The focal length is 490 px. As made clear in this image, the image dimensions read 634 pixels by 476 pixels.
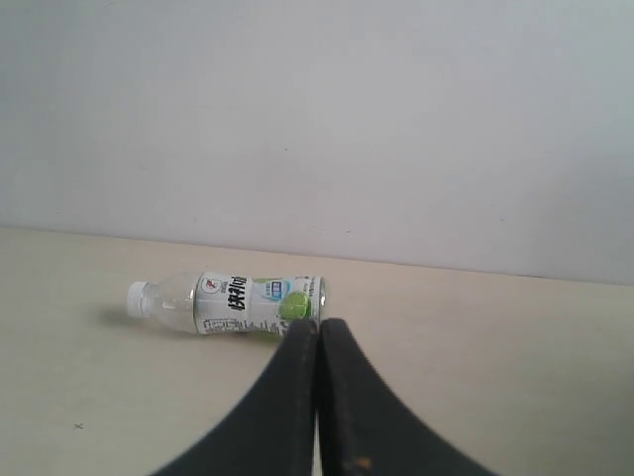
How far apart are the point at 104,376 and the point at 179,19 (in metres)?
0.45

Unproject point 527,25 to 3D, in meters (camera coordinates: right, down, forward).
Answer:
(0.242, -0.221, 0.564)

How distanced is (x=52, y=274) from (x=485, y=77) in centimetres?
62.7

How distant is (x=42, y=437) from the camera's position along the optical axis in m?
0.41

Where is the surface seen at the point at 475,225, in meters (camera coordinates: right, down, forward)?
(0.219, 0.009, 0.668)

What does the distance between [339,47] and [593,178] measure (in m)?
0.36

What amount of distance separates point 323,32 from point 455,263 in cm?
36.1

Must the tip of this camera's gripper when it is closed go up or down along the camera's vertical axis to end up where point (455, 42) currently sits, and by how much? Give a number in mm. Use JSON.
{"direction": "up", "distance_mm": 243}

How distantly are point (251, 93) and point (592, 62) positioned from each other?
1.373 feet

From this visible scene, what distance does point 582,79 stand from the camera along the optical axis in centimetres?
57.2

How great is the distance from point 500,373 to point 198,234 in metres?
0.49

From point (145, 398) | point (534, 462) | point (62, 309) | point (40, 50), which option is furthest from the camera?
point (40, 50)

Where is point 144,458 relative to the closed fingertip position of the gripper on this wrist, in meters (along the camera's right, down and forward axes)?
(-0.136, 0.159, 0.272)

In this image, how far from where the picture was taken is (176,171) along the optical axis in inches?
29.23

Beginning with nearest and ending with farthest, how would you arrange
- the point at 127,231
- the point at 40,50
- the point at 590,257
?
the point at 590,257 < the point at 40,50 < the point at 127,231

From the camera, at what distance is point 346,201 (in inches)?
27.47

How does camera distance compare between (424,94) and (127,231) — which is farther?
(127,231)

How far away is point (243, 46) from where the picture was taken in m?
0.65

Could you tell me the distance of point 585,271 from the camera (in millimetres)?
658

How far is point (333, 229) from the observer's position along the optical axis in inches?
28.34

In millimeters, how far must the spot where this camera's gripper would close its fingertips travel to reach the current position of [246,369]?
397

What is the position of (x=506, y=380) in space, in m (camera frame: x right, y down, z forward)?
(0.186, 0.157, 0.479)

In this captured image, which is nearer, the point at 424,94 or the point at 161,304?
the point at 161,304

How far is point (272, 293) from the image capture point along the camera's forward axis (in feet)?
1.69

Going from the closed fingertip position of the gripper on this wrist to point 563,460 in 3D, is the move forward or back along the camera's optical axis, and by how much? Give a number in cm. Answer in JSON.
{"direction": "forward", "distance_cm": 27.1}

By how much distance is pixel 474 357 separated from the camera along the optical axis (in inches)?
20.15

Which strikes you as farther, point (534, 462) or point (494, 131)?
point (494, 131)
